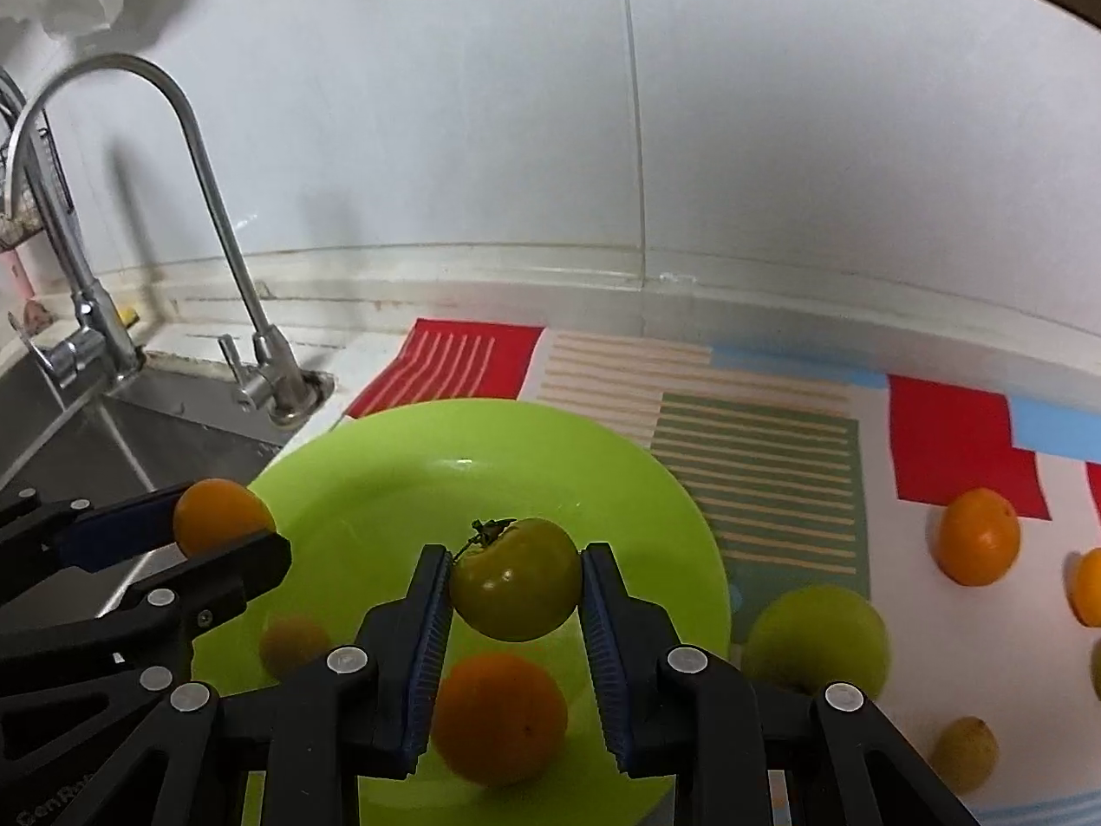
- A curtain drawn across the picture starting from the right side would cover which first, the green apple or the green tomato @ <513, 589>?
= the green apple
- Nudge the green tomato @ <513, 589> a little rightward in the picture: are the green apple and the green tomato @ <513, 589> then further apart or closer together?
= closer together
